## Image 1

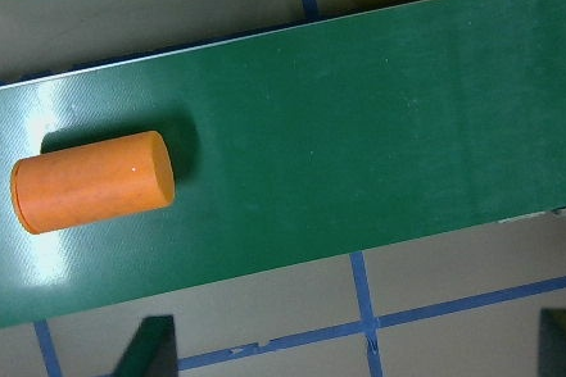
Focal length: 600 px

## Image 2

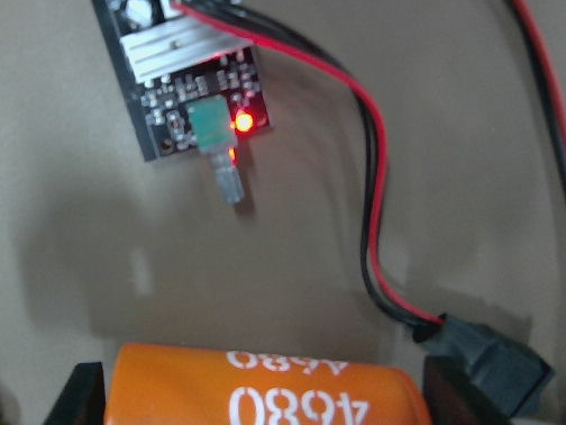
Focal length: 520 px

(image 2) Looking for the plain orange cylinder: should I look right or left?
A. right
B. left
B

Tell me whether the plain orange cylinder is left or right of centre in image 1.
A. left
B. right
A

